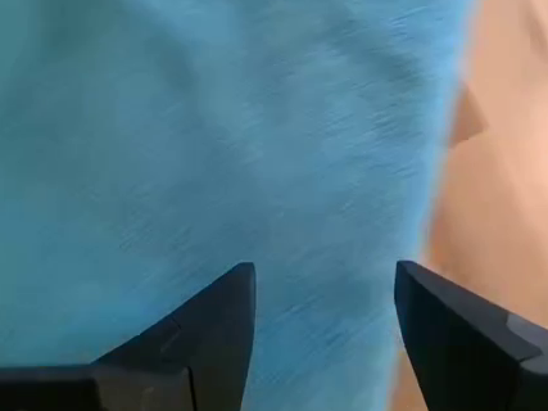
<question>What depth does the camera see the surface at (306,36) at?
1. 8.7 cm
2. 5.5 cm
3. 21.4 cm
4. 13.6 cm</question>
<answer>4. 13.6 cm</answer>
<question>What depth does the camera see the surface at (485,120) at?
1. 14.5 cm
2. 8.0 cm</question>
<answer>1. 14.5 cm</answer>
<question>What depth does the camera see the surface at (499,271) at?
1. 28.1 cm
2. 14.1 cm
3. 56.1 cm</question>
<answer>2. 14.1 cm</answer>
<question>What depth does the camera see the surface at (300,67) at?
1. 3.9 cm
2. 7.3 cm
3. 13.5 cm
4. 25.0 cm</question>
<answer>3. 13.5 cm</answer>
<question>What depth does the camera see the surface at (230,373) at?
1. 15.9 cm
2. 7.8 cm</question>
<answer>2. 7.8 cm</answer>
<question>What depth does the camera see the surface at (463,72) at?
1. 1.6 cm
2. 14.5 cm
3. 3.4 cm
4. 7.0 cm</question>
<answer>2. 14.5 cm</answer>
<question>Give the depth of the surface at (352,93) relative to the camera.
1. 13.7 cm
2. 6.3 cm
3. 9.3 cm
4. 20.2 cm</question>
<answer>1. 13.7 cm</answer>
